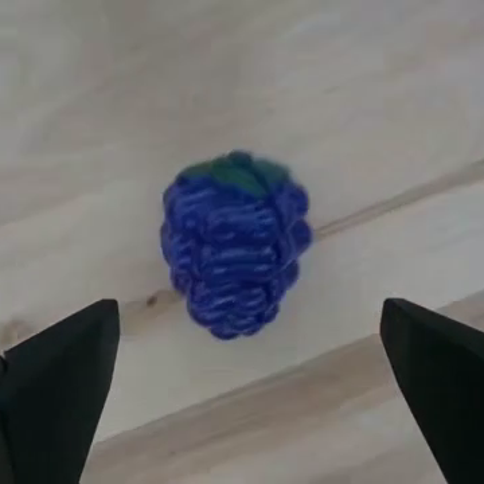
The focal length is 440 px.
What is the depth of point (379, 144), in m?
0.167
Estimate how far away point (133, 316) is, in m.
0.171
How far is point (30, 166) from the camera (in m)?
0.168
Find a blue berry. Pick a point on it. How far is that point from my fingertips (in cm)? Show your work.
Where the fingertips would meet: pixel (255, 321), depth ≈ 11.0 cm
Blue berry: pixel (237, 242), depth ≈ 12.5 cm
Forward = object depth - fingertip depth = 12.5 - 11.0 = 1.5 cm
Right of the fingertips ≈ -0.4 cm
Down from the fingertips ≈ -2.0 cm
Straight-line distance = √(forward² + right² + down²) = √(1.5² + (-0.4)² + (-2.0)²) = 2.5 cm
